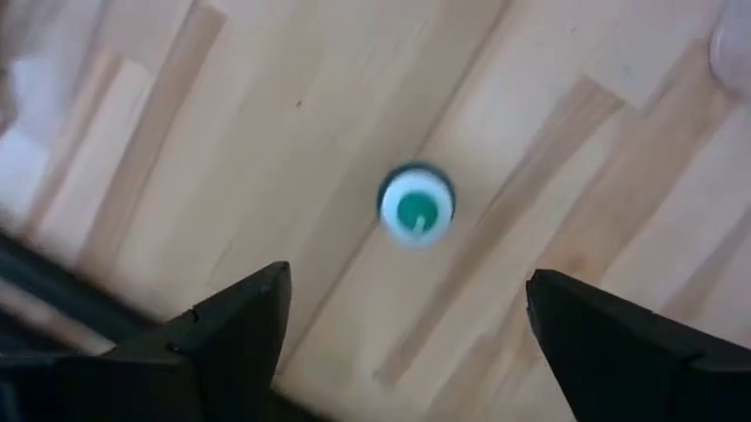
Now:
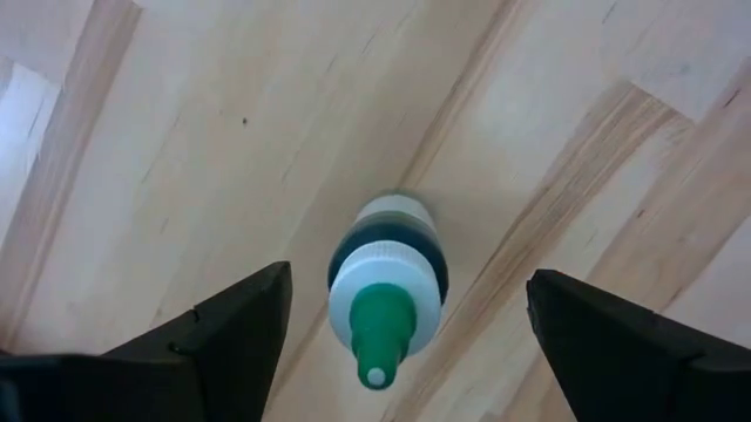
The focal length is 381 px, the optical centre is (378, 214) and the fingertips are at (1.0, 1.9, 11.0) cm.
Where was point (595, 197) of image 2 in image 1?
[564, 166]
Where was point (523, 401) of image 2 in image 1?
[509, 330]
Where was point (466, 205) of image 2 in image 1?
[466, 172]
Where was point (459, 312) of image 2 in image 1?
[460, 253]
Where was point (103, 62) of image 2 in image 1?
[191, 56]
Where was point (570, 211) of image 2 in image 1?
[545, 177]
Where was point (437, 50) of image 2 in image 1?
[445, 54]
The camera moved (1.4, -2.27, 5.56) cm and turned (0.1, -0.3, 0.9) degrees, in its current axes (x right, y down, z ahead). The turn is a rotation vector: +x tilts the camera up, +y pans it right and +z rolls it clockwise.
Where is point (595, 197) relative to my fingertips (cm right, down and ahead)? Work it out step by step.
In image 1: (564, 166)
Lens distortion: small
With the camera's turn undone = (564, 166) rotated by (-0.1, 0.3, -0.9) degrees = (566, 164)
Shift in y = 164 - 197 = -33 px
Pixels from centre = 164 - 214 = -50 px
Depth = (focal length * move down - pixels from centre * move ahead) / shift = (381 * (-2.27) - (-50) * 5.56) / (-33) = (-864.87 - (-278)) / (-33) = -586.87 / (-33) = 17.8 cm
Right of the camera = (x - centre x) * depth / focal length = (595 - 378) * 17.8 / 381 = 10.1 cm
Down from the camera = (y - centre y) * depth / focal length = (197 - 214) * 17.8 / 381 = -0.8 cm
From the fingertips = (right, down, depth) - fingertips = (10.1, -0.8, 17.8) - (1.0, 1.9, 11.0) = (9.1, -2.7, 6.8) cm
Between the fingers? no
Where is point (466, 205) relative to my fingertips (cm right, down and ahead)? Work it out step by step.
In image 1: (466, 172)
Lens distortion: small
With the camera's turn undone = (466, 172) rotated by (-0.1, 0.3, -0.9) degrees = (467, 171)
Shift in y = 171 - 205 = -34 px
Pixels from centre = 171 - 214 = -43 px
Depth = (focal length * move down - pixels from centre * move ahead) / shift = (381 * (-2.27) - (-43) * 5.56) / (-34) = (-864.87 - (-239.08)) / (-34) = -625.79 / (-34) = 18.4 cm
Right of the camera = (x - centre x) * depth / focal length = (466 - 378) * 18.4 / 381 = 4.2 cm
Down from the camera = (y - centre y) * depth / focal length = (205 - 214) * 18.4 / 381 = -0.4 cm
From the fingertips = (right, down, depth) - fingertips = (4.2, -0.4, 18.4) - (1.0, 1.9, 11.0) = (3.2, -2.3, 7.4) cm
Between the fingers? no
